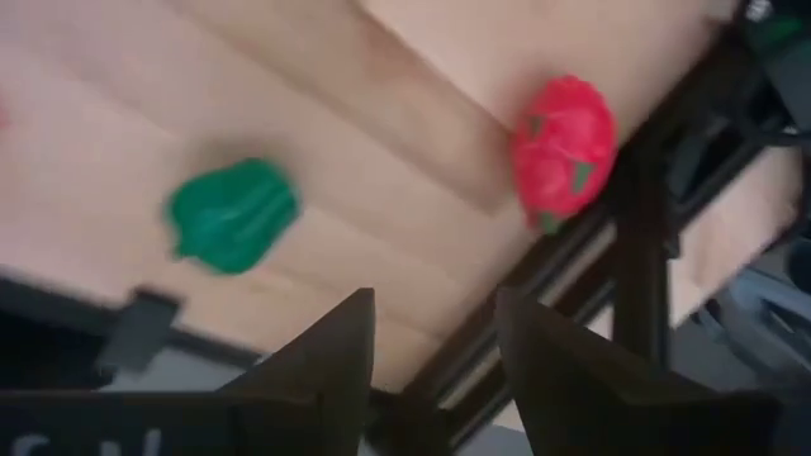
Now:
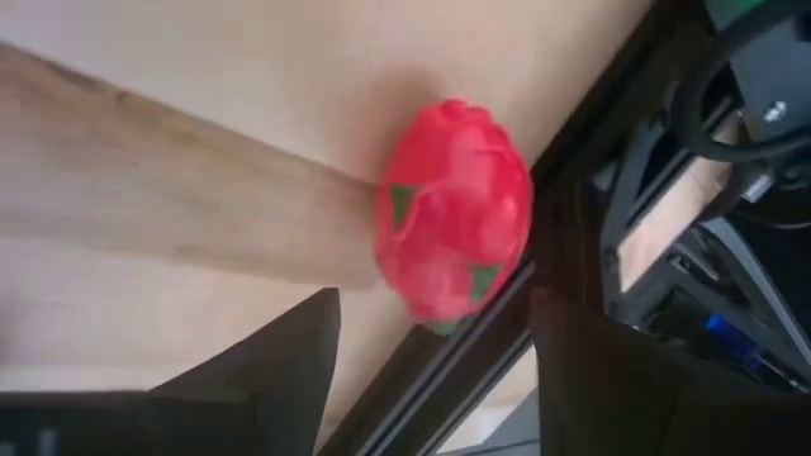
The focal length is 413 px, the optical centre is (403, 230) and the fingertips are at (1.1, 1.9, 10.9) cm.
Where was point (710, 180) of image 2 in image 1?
[781, 202]
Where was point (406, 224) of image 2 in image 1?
[536, 136]
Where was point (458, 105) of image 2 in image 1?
[572, 78]
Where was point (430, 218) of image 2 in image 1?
[551, 132]
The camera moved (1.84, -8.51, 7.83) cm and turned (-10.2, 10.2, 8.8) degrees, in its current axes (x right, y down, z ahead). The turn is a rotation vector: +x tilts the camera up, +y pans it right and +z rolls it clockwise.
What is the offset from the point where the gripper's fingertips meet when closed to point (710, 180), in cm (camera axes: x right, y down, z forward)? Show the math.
Match in image 1: (781, 202)
Lens distortion: small
Without the rotation = (781, 202) rotated by (10.2, -10.2, -8.8) degrees = (662, 88)
Disparity in y = 88 − 180 = -92 px
Pixels from centre = 88 − 230 = -142 px
Depth = (focal length × move down − pixels from centre × move ahead) ÷ disparity = (413 × (-8.51) − (-142) × 7.83) ÷ (-92) = (-3514.63 − (-1111.86)) ÷ (-92) = -2402.77 ÷ (-92) = 26.1 cm
Right of the camera ≈ 19.7 cm
Down from the camera ≈ -3.2 cm
From the fingertips = (right, down, depth) − fingertips = (19.7, -3.2, 26.1) − (1.1, 1.9, 10.9) = (18.6, -5.1, 15.2) cm
If I closed now, would that point be between the fingertips? no
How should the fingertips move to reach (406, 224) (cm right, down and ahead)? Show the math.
Match in image 1: (536, 136)
Lens distortion: small
Without the rotation = (536, 136) rotated by (10.2, -10.2, -8.8) degrees = (442, 45)
Disparity in y = 45 − 224 = -179 px
Pixels from centre = 45 − 230 = -185 px
Depth = (focal length × move down − pixels from centre × move ahead) ÷ disparity = (413 × (-8.51) − (-185) × 7.83) ÷ (-179) = (-3514.63 − (-1448.55)) ÷ (-179) = -2066.08 ÷ (-179) = 11.5 cm
Right of the camera = (x − centre x) × depth ÷ focal length = (406 − 403) × 11.5 ÷ 413 = 0.1 cm
Down from the camera = (y − centre y) × depth ÷ focal length = (224 − 230) × 11.5 ÷ 413 = -0.2 cm
From the fingertips = (right, down, depth) − fingertips = (0.1, -0.2, 11.5) − (1.1, 1.9, 10.9) = (-1.0, -2.1, 0.6) cm
If I closed now, would that point be between the fingertips? maybe
